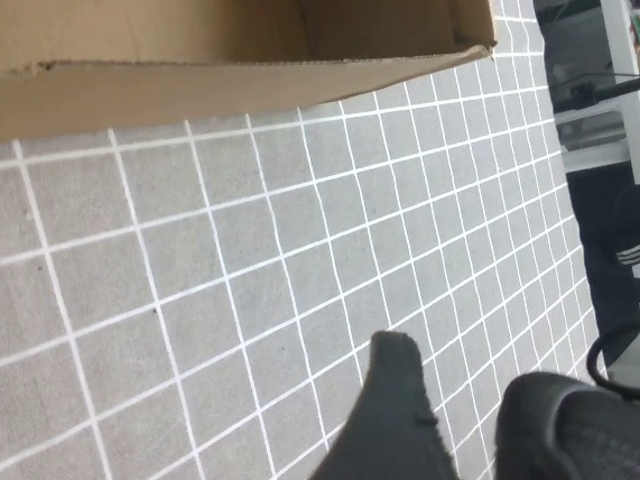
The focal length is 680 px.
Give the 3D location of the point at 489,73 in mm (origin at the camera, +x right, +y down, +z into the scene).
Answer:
(171, -168, 690)

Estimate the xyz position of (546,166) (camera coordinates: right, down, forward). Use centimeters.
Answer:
(25.8, -8.4, 77.7)

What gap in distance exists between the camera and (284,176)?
42.7 cm

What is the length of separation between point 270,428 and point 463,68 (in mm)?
407

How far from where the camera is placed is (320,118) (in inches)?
18.22

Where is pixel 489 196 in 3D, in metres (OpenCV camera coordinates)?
(0.162, -0.041, 0.653)

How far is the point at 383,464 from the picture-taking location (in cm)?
6.9

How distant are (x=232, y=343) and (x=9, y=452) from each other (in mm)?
129

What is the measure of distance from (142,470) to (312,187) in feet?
0.674

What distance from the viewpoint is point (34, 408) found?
28.5 centimetres

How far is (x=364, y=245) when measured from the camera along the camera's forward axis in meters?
0.484

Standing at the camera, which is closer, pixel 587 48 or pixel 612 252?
pixel 612 252

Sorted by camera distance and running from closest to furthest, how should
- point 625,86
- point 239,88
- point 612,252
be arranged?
1. point 239,88
2. point 625,86
3. point 612,252

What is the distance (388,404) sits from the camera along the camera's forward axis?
0.084 metres

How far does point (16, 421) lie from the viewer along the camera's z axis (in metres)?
0.279

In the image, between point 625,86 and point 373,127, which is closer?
point 373,127

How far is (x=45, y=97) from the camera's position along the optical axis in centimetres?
20.7

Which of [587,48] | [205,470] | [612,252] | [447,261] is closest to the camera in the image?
[205,470]

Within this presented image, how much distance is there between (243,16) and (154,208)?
139mm

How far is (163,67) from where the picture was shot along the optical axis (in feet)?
0.659

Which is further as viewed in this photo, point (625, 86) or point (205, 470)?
point (625, 86)

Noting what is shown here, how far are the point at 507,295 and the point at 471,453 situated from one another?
6.43 inches

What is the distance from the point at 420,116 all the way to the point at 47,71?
43.0 cm
